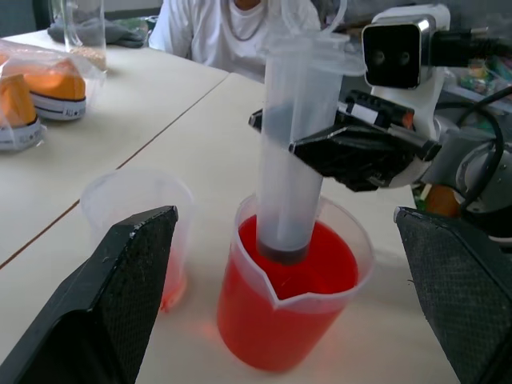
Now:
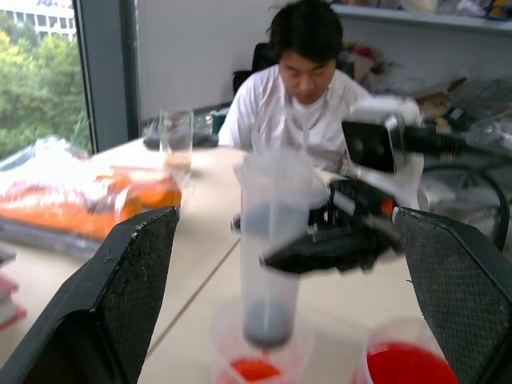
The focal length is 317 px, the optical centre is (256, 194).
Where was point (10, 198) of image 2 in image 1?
out of view
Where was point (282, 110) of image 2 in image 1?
[218, 14]
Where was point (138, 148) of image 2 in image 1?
[41, 39]
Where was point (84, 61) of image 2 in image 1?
out of view
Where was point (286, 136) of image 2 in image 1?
[222, 45]
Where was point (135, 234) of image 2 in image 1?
on the gripper
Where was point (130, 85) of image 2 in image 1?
out of view
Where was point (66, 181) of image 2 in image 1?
out of view
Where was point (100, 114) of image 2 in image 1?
out of view
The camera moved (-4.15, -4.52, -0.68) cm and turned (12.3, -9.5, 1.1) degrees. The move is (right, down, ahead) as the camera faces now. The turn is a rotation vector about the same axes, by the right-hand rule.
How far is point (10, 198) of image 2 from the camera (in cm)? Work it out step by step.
Same point in image 1: out of view, so can't triangulate
Depth by eye: about 35.0 cm
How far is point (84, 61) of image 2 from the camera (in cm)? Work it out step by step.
Same point in image 1: out of view, so can't triangulate
Depth by eye: about 92.5 cm
